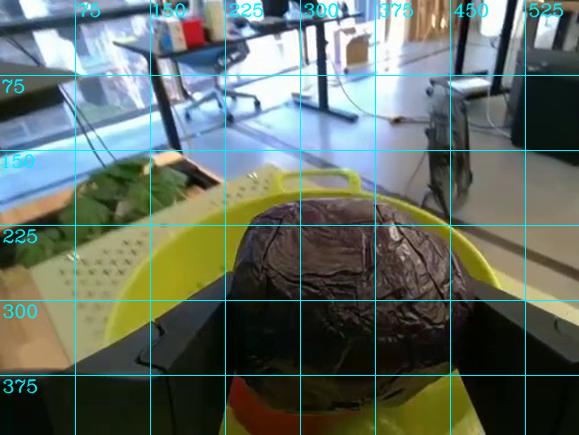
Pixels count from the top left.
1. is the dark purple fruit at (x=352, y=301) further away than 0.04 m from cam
yes
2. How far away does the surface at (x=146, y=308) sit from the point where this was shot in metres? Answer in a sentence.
Measured from the camera, the surface at (x=146, y=308) is 0.17 m away.
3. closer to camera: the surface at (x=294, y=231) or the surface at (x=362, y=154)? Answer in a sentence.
The nearer to the camera, of the surface at (x=294, y=231) and the surface at (x=362, y=154), is the surface at (x=294, y=231).
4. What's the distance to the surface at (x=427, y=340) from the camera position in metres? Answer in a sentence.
Relative to the camera, the surface at (x=427, y=340) sits at a depth of 0.08 m.
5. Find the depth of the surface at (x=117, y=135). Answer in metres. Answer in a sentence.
The picture puts the surface at (x=117, y=135) at a depth of 3.34 m.
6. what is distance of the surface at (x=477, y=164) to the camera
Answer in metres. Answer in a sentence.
The depth of the surface at (x=477, y=164) is 2.40 m.
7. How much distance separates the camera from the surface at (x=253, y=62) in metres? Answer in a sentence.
Measured from the camera, the surface at (x=253, y=62) is 3.83 m away.
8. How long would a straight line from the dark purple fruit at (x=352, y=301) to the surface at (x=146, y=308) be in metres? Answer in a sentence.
The distance from the dark purple fruit at (x=352, y=301) to the surface at (x=146, y=308) is 0.12 m.
